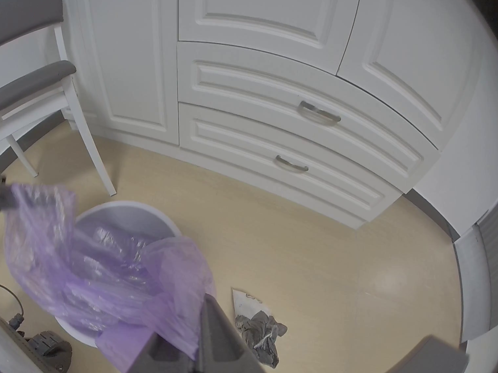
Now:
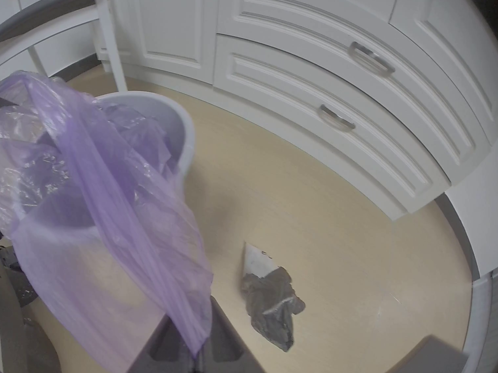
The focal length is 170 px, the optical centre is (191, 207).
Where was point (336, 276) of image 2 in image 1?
[311, 294]
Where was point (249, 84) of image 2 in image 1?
[212, 144]
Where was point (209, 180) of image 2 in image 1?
[192, 240]
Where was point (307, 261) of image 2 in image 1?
[284, 289]
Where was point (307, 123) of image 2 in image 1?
[266, 171]
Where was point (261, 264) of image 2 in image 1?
[247, 306]
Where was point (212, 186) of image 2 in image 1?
[195, 244]
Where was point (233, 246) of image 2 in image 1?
[223, 293]
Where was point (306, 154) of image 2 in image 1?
[269, 194]
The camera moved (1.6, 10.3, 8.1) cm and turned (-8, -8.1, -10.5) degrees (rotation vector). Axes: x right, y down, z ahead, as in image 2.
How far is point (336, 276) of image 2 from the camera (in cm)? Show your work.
In image 1: (311, 294)
Lens distortion: too large to triangulate
Estimated depth ≈ 31.8 cm
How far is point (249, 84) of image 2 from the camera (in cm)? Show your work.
In image 1: (212, 144)
Lens distortion: too large to triangulate
Estimated depth ≈ 43.6 cm
